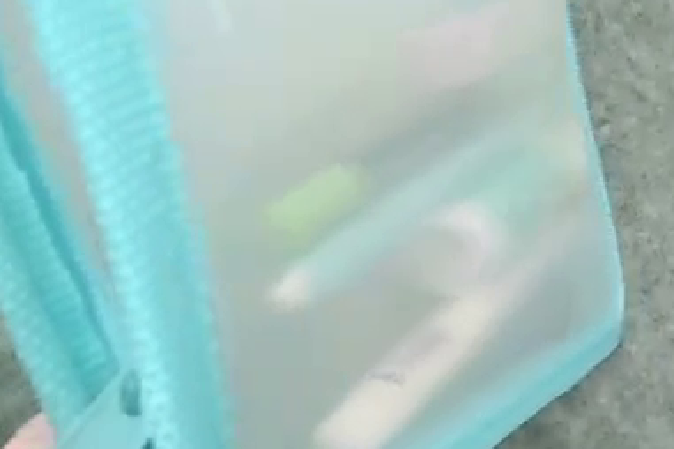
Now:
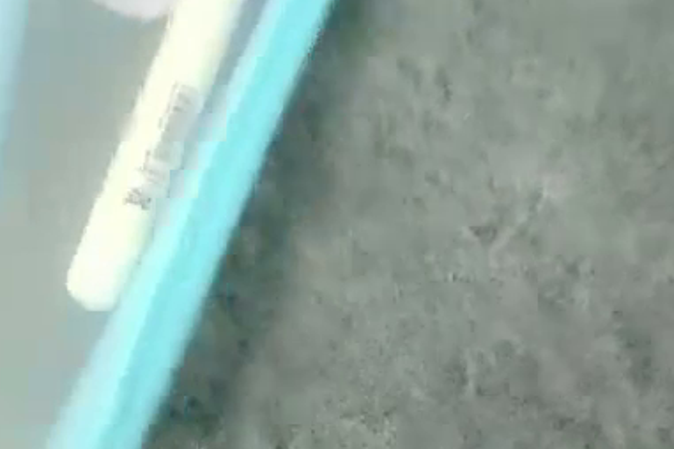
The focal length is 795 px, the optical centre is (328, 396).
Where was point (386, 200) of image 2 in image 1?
out of view
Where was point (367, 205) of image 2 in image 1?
out of view
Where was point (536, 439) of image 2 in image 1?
out of view
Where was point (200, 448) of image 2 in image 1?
out of view
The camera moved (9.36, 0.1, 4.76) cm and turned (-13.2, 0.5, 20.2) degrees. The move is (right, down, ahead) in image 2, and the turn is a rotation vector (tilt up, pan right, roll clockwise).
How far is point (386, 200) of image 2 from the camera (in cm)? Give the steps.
In image 1: out of view, so can't triangulate
Depth by eye ≈ 19.5 cm
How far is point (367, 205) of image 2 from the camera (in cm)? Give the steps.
In image 1: out of view, so can't triangulate
Depth by eye ≈ 19.5 cm
